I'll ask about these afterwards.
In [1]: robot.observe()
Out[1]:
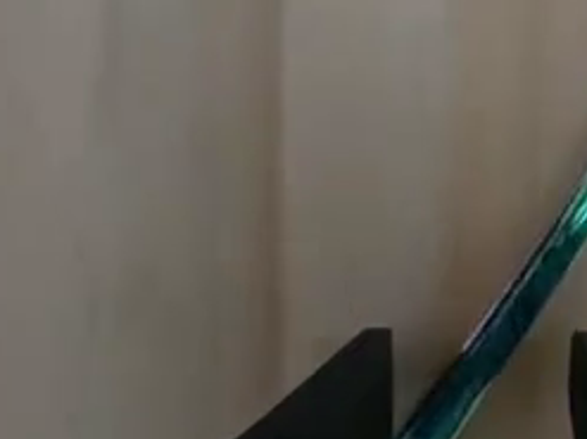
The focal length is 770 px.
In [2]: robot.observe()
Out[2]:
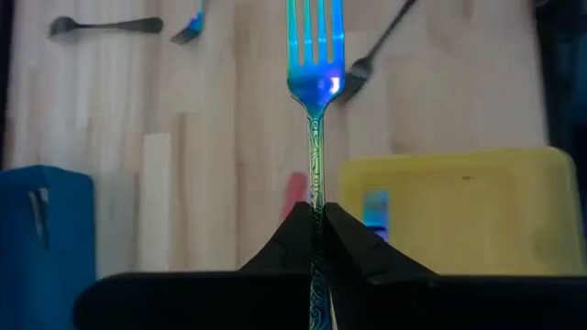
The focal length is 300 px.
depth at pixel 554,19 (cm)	31.0
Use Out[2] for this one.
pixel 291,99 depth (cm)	36.4
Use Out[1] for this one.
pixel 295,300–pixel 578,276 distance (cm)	4.1
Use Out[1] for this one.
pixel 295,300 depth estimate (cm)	11.3
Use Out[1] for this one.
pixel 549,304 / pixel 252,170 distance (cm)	4.7
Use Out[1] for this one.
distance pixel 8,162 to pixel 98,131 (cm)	1.4
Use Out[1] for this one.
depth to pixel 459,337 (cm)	11.0
